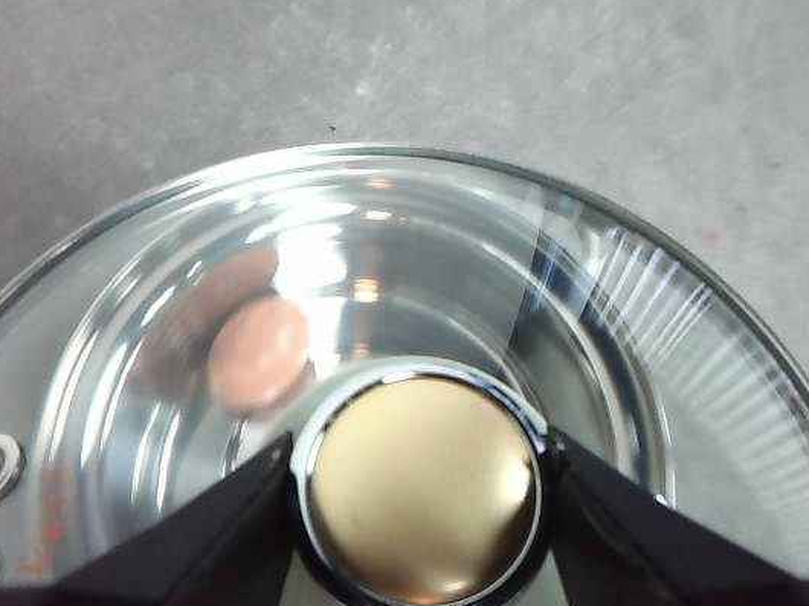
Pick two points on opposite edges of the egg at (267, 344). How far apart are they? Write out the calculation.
Physical size ≈ 4.4 cm
Opposite edges: (215, 396), (301, 311)
Apparent size = √((301 − 215)² + (396 − 311)²) = 121 px
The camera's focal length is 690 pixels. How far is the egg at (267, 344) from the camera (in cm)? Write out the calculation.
Distance from the camera = focal length × physical size / apparent size = 690 × 4.4 / 121 = 25.1 cm
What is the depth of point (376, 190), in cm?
22.0
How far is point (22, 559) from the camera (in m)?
0.21
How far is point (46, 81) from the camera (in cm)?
46.7
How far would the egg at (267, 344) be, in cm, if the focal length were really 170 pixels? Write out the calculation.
Distance from the camera = focal length × physical size / apparent size = 170 × 4.4 / 121 = 6.2 cm
